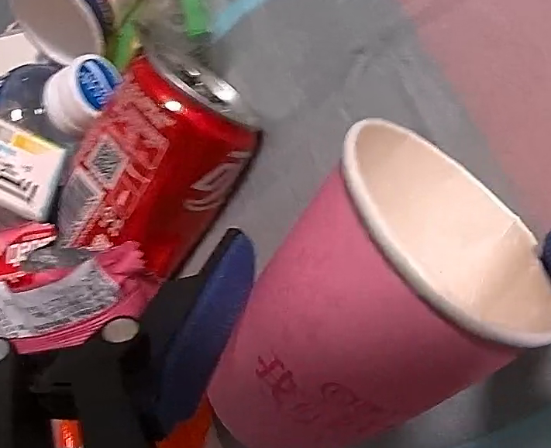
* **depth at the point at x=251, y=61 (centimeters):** 19.7
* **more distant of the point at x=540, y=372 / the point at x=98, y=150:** point at x=98, y=150
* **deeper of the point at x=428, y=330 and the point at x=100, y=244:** point at x=100, y=244
